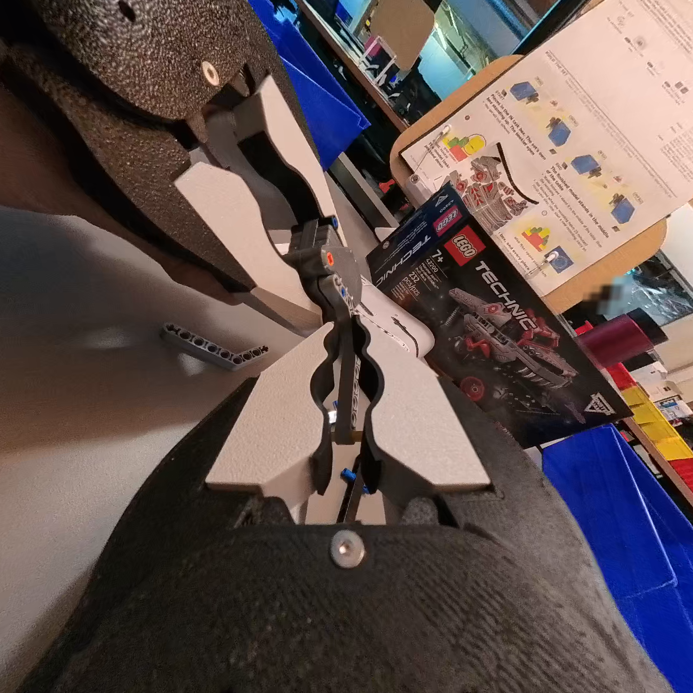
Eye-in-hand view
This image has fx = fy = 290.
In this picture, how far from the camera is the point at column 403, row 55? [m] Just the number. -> 1.513
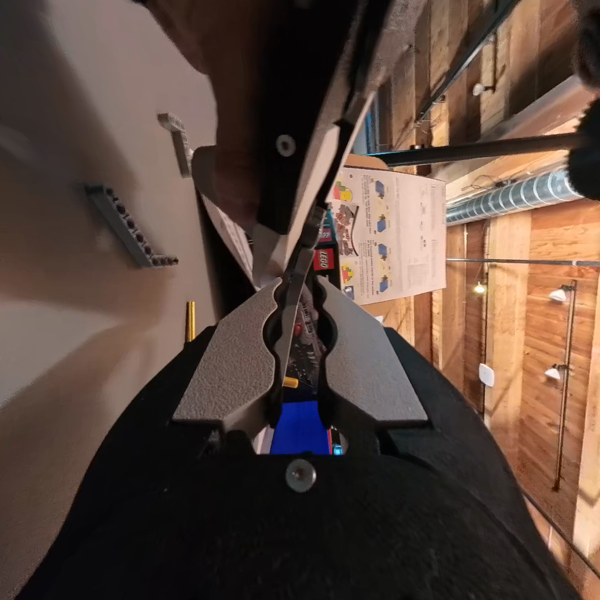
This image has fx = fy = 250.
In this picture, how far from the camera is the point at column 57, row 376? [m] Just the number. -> 0.092
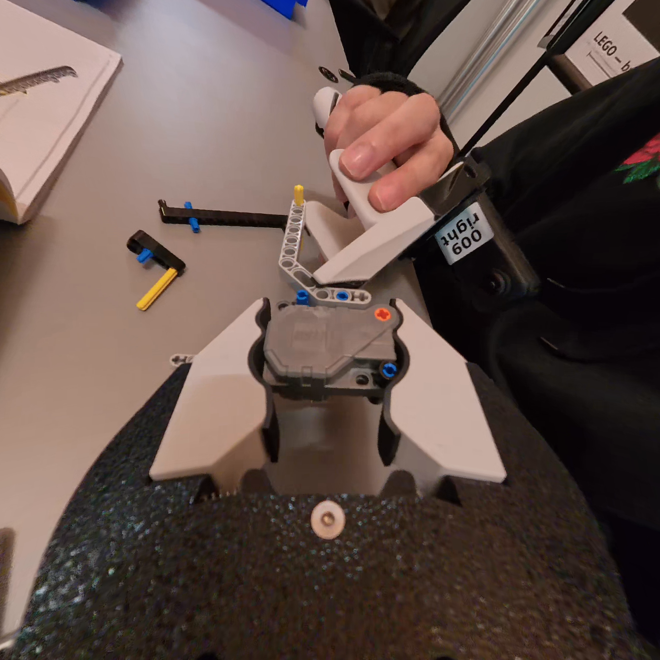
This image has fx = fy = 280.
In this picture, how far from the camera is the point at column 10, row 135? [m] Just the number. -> 0.162
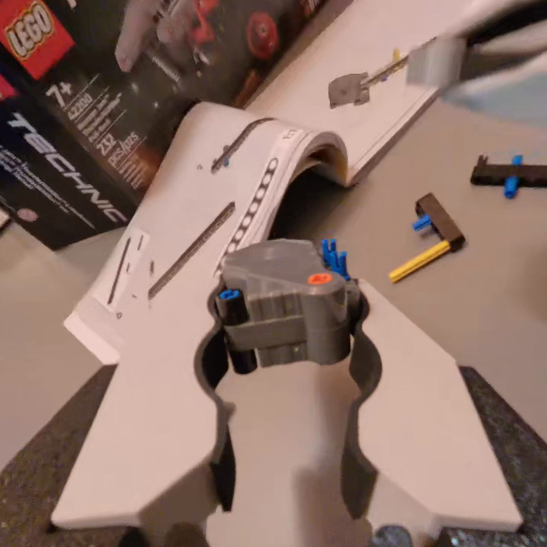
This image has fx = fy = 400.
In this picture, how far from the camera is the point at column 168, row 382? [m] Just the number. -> 0.087
